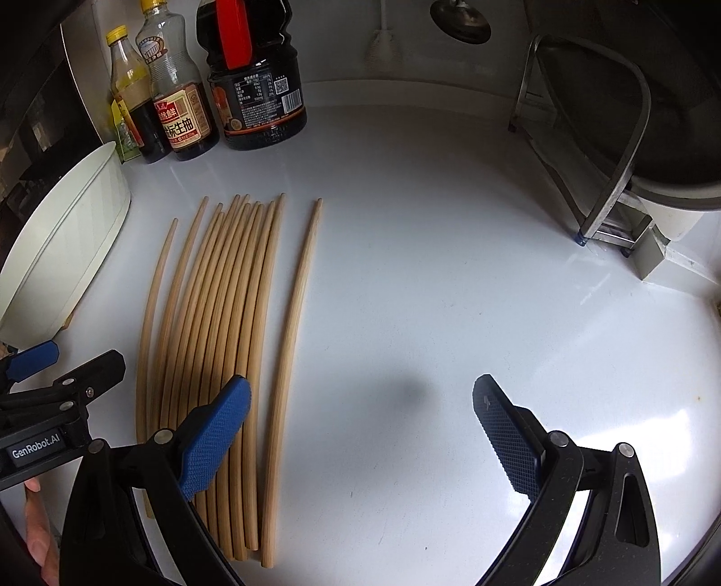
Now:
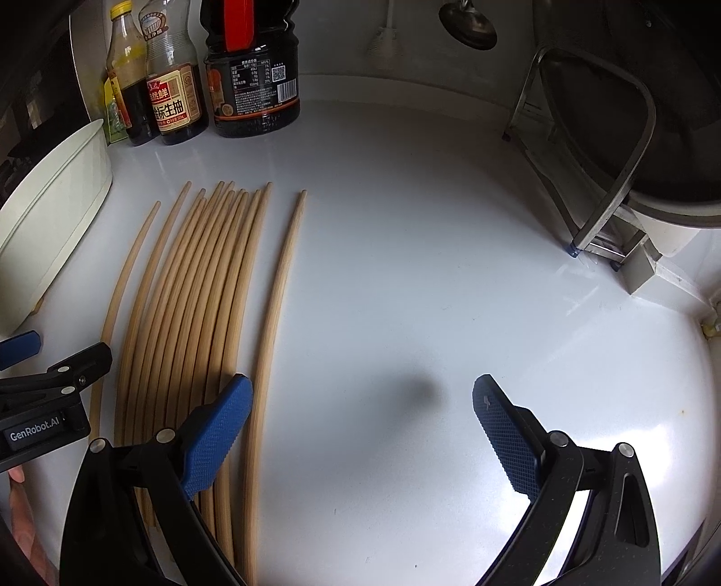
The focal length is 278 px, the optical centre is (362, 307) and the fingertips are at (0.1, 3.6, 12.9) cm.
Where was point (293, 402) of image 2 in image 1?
[312, 401]
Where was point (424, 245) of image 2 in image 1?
[432, 244]
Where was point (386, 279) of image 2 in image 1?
[397, 280]
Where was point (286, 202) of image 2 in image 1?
[303, 210]
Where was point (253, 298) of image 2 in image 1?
[274, 304]
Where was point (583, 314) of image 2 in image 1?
[593, 303]
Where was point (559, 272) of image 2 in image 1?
[567, 262]
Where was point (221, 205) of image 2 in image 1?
[238, 217]
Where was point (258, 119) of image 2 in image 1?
[267, 131]
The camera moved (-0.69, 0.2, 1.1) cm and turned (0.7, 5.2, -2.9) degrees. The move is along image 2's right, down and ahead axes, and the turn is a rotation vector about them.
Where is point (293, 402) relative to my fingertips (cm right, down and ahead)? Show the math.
Same point in image 1: (312, 401)
Lens distortion: too large to triangulate
Depth by eye: about 11.8 cm
Right of the camera: about -3.1 cm
Down from the camera: about 4.3 cm
Offset = (right, down, depth) - fingertips = (-3.1, 4.3, 11.8) - (0.1, 3.6, 12.9) = (-3.2, 0.7, -1.1) cm
Between the fingers? maybe
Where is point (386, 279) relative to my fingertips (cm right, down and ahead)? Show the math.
Same point in image 1: (397, 280)
Lens distortion: small
Without the rotation = (397, 280) rotated by (-0.7, -5.2, 2.9) degrees = (373, 285)
Shift in x = 373 - 386 = -13 px
Pixels from centre = 373 - 362 = 11 px
Depth = (focal length * move right - pixels from centre * move ahead) / shift = (278 * (-0.69) - 11 * 1.1) / (-13) = (-191.82 - 12.1) / (-13) = -203.92 / (-13) = 15.7 cm
Right of the camera = (x - centre x) * depth / focal length = (386 - 362) * 15.7 / 278 = 1.4 cm
Down from the camera = (y - centre y) * depth / focal length = (279 - 307) * 15.7 / 278 = -1.6 cm
Offset = (right, down, depth) - fingertips = (1.4, -1.6, 15.7) - (0.1, 3.6, 12.9) = (1.3, -5.2, 2.8) cm
Between the fingers? no
